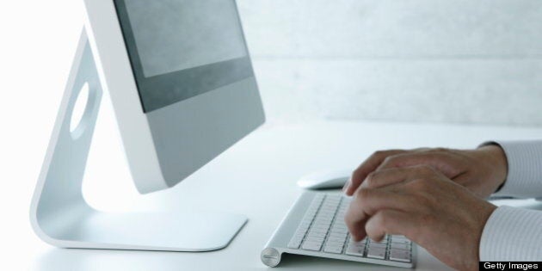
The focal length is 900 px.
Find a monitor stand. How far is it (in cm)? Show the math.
Location: (90, 223)
Opposite edges: (52, 135), (207, 250)
Apparent size = √((207 - 52)² + (250 - 135)²) = 193 px
Physical size ≈ 22.0 cm
Depth = focal length · physical size / apparent size = 900 · 22.0 / 193 = 102.6 cm
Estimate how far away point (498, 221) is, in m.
0.882
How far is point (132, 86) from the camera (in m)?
0.909
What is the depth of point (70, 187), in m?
1.052
